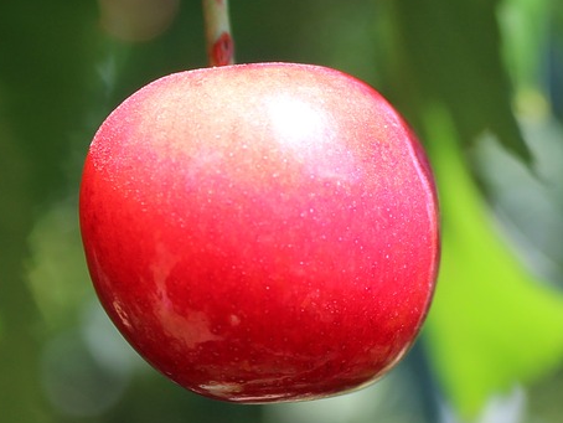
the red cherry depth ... 13.1 centimeters
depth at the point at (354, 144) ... 13.4 centimeters
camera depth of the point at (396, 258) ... 13.4 centimeters
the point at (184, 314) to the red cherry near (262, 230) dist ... 0.7 centimeters
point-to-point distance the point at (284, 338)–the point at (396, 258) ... 0.9 centimeters
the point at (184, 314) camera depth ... 13.1 centimeters
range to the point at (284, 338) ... 13.1 centimeters
